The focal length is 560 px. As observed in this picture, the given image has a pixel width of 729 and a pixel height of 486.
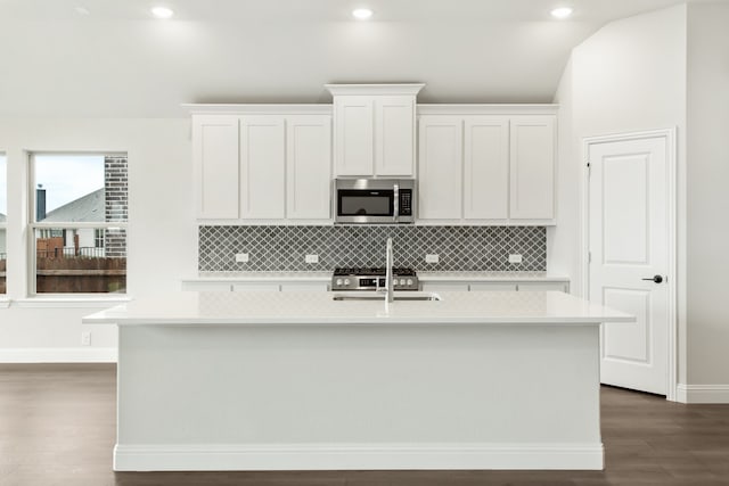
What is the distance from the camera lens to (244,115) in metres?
5.13

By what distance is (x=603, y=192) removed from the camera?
15.0ft

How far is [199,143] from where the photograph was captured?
5121mm

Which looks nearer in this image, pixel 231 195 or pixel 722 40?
pixel 722 40

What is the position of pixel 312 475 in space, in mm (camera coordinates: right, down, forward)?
(-264, 1185, 2846)

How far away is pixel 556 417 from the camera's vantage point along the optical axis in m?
2.91

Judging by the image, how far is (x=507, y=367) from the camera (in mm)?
2918

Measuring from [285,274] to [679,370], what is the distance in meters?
3.41

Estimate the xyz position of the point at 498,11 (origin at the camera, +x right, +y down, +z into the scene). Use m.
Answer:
(1.03, -1.78, 4.29)

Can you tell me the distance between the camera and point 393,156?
5031mm

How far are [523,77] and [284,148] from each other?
228 centimetres

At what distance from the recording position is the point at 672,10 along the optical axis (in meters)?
4.15

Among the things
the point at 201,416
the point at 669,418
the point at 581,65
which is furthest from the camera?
the point at 581,65

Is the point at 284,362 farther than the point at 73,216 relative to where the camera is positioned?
No

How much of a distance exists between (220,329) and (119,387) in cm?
61

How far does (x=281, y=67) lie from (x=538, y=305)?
323 centimetres

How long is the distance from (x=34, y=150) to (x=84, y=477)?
3.79m

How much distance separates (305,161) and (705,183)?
3240 millimetres

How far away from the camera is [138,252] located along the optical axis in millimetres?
5457

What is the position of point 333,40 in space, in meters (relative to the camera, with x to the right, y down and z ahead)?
(-0.26, -1.71, 4.71)

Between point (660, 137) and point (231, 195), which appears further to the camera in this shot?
point (231, 195)

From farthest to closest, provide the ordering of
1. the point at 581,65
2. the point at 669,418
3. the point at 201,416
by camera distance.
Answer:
the point at 581,65, the point at 669,418, the point at 201,416

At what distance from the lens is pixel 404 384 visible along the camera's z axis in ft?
9.59
